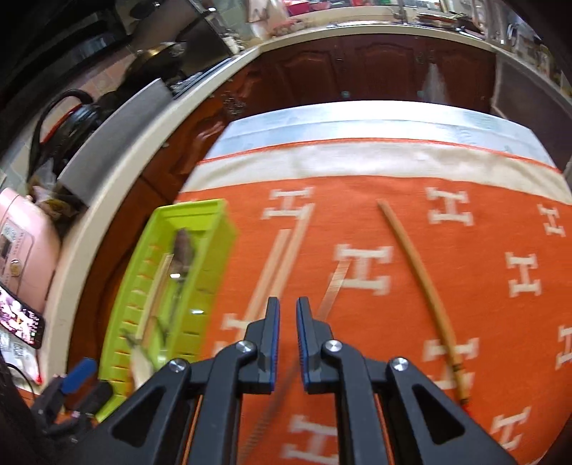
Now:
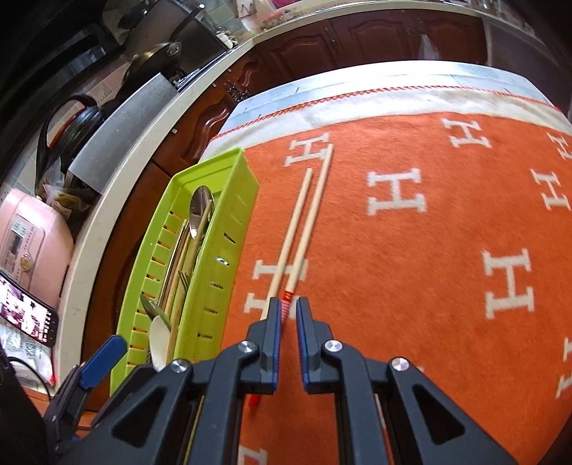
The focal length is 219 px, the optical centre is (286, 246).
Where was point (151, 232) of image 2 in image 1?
[134, 264]
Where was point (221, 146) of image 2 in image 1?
[207, 174]
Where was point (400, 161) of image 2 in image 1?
[375, 234]
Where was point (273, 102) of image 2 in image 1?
[266, 131]
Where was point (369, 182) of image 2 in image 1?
[340, 255]
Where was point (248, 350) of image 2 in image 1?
on the gripper
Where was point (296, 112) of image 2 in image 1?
[285, 152]
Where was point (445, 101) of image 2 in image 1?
[438, 162]
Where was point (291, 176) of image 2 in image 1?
[268, 232]
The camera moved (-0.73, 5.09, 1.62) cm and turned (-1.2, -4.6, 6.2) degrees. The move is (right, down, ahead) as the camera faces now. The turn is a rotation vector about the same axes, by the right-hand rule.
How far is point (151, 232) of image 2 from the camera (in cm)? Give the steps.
Match in image 1: (134, 264)
Lens distortion: too large to triangulate
Depth by eye ≈ 21.3 cm
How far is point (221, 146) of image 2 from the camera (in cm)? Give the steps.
Match in image 1: (207, 174)
Lens distortion: too large to triangulate
Depth by eye ≈ 31.2 cm
